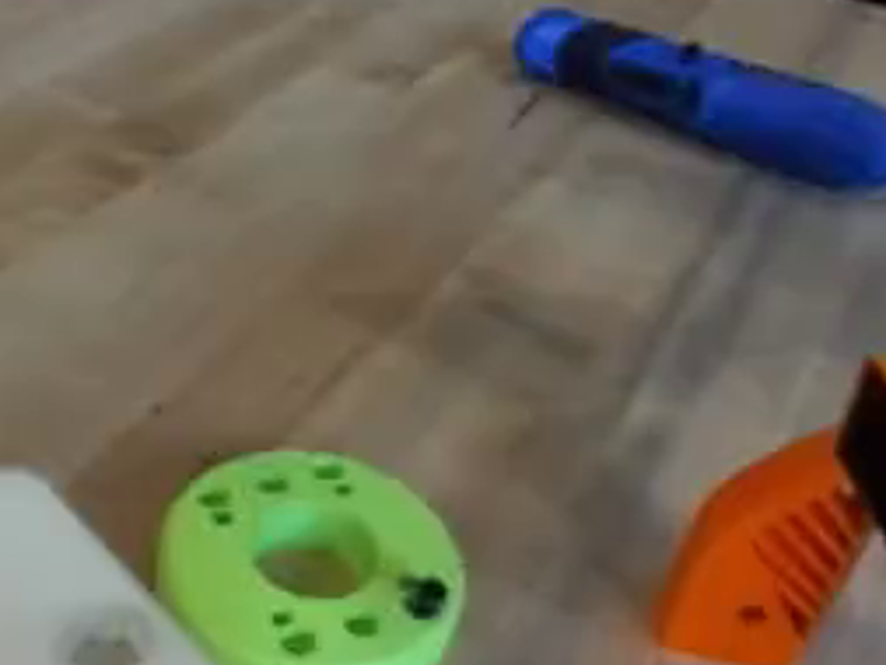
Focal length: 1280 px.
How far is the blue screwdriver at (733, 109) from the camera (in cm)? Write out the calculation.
True size ≈ 4.4 cm
Edge pixels: (722, 149), (747, 66)
Apparent size = √((747 - 722)² + (149 - 66)²) = 87 px
Depth = focal length × true size / apparent size = 1280 × 4.4 / 87 = 64.7 cm
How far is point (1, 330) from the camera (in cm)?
47.2
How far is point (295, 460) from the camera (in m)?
0.404
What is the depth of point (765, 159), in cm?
64.9
